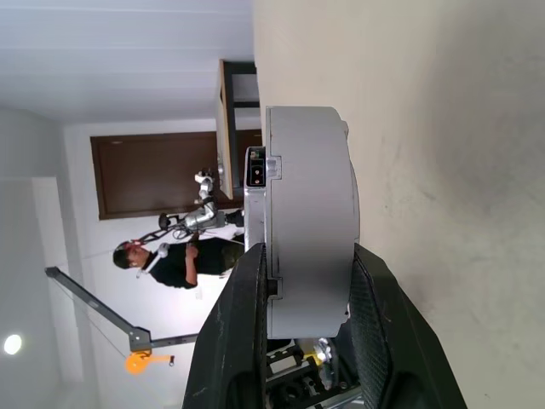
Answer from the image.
What's the range from the camera to the motor housing @ (311,221)? Answer: I'd say 8.8 centimetres.
Is it the spot at pixel (456,250) or the spot at pixel (397,129) that's farther from the camera? Answer: My answer is the spot at pixel (397,129).
Which of the spot at pixel (484,259) and the spot at pixel (426,256) is at the front, depth-wise? Answer: Looks like the spot at pixel (484,259).
What's the depth of the spot at pixel (337,122) in this frame? Answer: Somewhere near 10.1 centimetres.
What's the distance to the spot at pixel (334,120) from the camera position? Answer: Its depth is about 10.1 centimetres.
Camera distance of the spot at pixel (311,239)? Answer: It's about 8.8 centimetres away.
distance the motor housing @ (311,221) and the spot at pixel (456,250) Answer: Approximately 13.0 centimetres.
how far is it the spot at pixel (337,122) to the spot at pixel (426,256) Answer: It comes to 14.2 centimetres.
